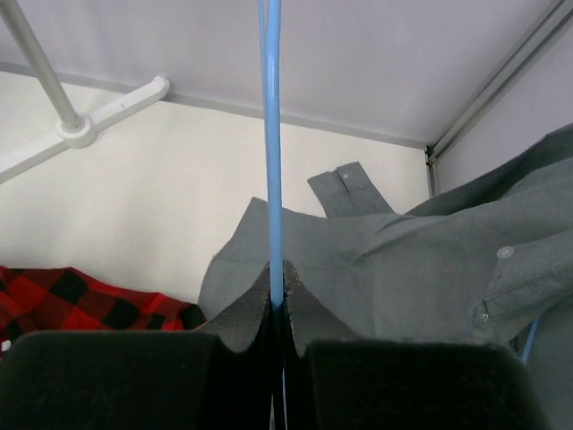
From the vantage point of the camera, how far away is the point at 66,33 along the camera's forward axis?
0.602m

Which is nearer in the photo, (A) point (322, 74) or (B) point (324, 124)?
(A) point (322, 74)

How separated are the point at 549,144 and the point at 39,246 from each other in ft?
2.128

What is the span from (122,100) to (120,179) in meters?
0.158

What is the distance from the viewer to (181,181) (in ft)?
1.996

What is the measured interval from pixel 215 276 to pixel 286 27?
1.342 ft

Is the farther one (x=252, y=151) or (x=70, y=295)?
(x=252, y=151)

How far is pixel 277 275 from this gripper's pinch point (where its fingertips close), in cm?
3.0

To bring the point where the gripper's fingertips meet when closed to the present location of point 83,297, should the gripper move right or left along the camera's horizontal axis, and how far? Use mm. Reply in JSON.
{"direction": "left", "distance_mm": 258}

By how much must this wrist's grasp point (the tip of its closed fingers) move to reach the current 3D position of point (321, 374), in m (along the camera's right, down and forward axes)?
(0.007, -0.005, -0.116)

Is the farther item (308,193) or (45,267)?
(308,193)

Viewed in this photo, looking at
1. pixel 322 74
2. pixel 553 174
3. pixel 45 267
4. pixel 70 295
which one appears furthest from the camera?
pixel 322 74

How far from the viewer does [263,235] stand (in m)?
0.587

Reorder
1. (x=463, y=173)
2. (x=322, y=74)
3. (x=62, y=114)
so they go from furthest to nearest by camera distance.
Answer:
(x=463, y=173), (x=322, y=74), (x=62, y=114)

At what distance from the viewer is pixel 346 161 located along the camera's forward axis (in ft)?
2.246

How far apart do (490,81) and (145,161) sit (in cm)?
61.2

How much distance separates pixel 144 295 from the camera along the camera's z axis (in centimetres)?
50.2

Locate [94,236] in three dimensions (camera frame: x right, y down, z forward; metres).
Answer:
(-0.299, 0.029, 0.543)

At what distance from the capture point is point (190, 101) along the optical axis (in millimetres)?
693

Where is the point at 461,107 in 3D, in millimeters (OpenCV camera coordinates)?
(334, -210, 664)

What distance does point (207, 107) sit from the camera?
69.4cm

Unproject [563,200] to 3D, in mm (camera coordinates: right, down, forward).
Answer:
(191, -12, 239)

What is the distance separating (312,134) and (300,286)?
0.618m

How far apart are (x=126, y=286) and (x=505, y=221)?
488mm

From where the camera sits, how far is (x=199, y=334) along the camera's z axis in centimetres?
3.5

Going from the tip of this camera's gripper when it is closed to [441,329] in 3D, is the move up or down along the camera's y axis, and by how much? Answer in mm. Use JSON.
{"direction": "down", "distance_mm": 79}

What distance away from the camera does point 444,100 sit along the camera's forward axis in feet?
2.149
